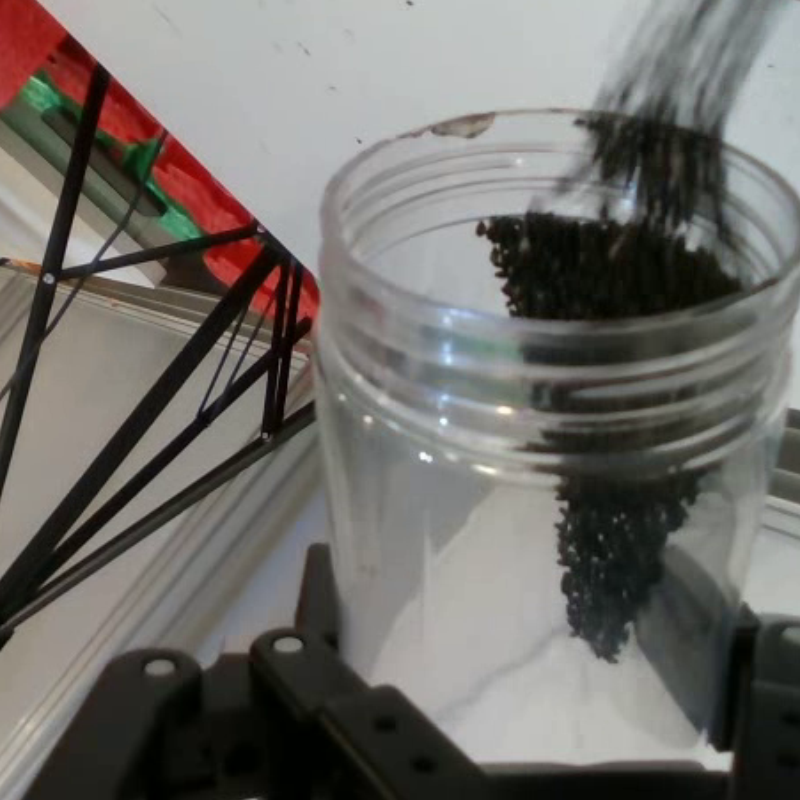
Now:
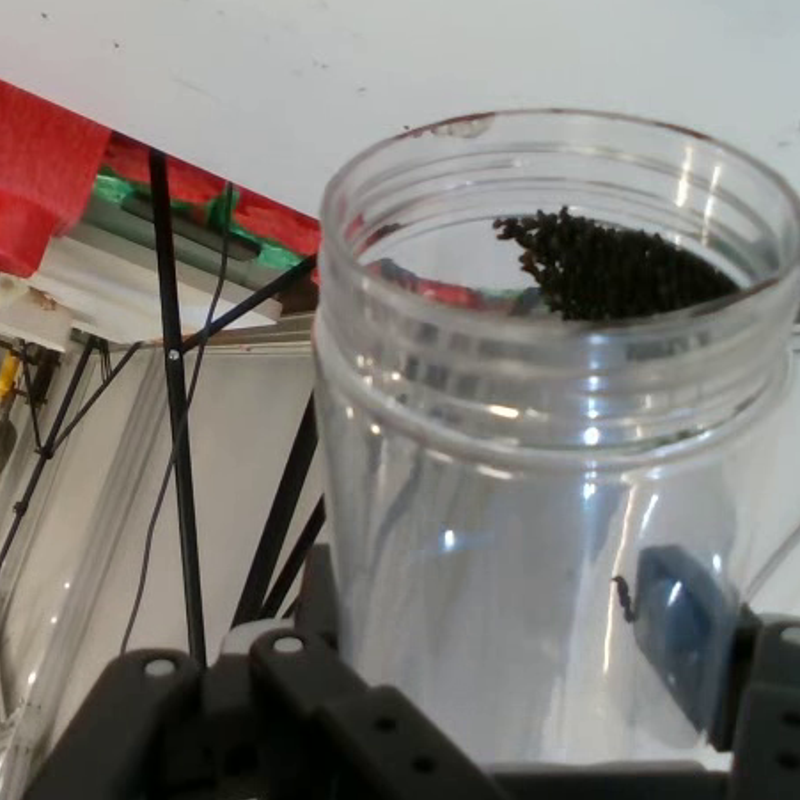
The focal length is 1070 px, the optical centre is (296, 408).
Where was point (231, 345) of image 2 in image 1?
[99, 295]
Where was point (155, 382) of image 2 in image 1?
[8, 303]
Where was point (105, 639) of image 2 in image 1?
out of view
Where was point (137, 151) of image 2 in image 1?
[81, 67]
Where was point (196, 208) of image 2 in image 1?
[117, 146]
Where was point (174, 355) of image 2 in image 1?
[49, 280]
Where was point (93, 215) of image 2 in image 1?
[9, 113]
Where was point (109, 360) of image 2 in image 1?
out of view
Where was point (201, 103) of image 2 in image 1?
[171, 41]
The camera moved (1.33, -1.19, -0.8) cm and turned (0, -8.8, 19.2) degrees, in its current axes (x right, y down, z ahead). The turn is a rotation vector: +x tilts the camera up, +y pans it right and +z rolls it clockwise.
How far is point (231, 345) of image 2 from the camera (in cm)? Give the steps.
Same point in image 1: (99, 295)
Lens distortion: small
With the camera's turn undone = (99, 295) rotated by (0, 8.8, -19.2) degrees = (237, 340)
Disparity in x = 237 - 231 = 6 px, too small to triangulate
Depth ≈ 222.0 cm
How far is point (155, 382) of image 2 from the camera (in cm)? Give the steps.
Same point in image 1: (8, 303)
Lens distortion: small
With the camera's turn undone = (8, 303) rotated by (0, 8.8, -19.2) degrees = (158, 377)
Disparity in y = 377 - 382 = -5 px, too small to triangulate
Depth ≈ 297.5 cm
